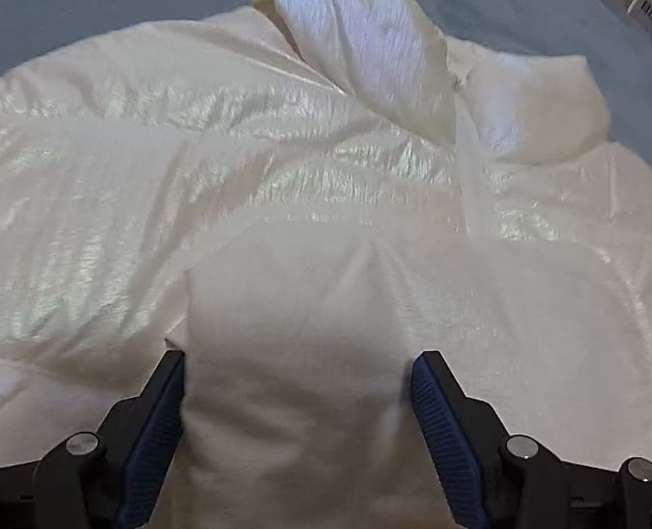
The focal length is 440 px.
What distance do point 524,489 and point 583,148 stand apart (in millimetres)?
229

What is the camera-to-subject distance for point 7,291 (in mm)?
116

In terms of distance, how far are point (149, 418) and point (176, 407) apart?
19 mm

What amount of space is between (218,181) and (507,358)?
0.395 feet

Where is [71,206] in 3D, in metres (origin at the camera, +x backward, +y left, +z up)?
(-0.135, 0.090, 0.020)

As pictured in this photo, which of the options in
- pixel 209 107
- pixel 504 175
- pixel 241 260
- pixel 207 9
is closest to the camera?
pixel 241 260

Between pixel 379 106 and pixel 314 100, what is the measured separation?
0.101ft

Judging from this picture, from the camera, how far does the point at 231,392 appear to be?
0.112m

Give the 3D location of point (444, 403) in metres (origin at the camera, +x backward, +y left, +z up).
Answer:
(-0.092, -0.027, -0.031)

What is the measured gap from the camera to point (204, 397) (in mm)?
110

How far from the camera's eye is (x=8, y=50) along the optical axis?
0.643 feet

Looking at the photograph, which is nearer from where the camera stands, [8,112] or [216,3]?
[8,112]

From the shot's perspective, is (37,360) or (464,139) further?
(464,139)

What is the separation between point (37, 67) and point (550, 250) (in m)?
0.245

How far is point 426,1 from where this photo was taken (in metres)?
0.322

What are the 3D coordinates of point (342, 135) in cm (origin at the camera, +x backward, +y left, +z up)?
(-17.8, -0.7, 5.4)

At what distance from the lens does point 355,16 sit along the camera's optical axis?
0.179 meters

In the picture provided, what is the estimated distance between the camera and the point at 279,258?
0.137 metres

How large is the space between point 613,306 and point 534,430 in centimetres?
7.3

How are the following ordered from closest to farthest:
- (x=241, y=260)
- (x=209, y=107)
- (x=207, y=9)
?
(x=241, y=260) < (x=209, y=107) < (x=207, y=9)

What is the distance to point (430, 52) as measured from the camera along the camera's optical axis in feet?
0.633

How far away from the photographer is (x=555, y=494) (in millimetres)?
60

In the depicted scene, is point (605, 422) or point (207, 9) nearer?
point (605, 422)
